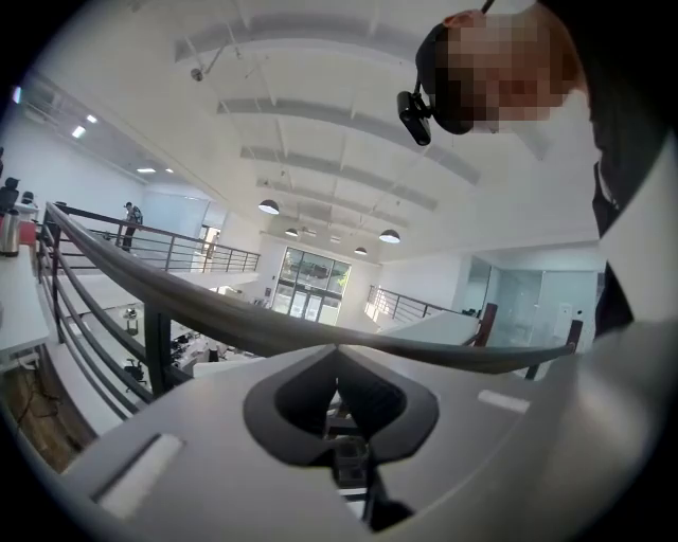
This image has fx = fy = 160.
Comparing the handrail @ [212, 308] and the spot at [296, 224], the more distant object is the spot at [296, 224].
The camera depth at the spot at [363, 267] is 7.06 m.
The spot at [332, 289] is at a depth of 7.35 m.
The spot at [271, 174] is at a depth of 4.10 m.
Seen from the camera, the spot at [292, 167] lies at a depth of 3.47 m.
The distance between the lens and the spot at [480, 214] is 2.25 m.
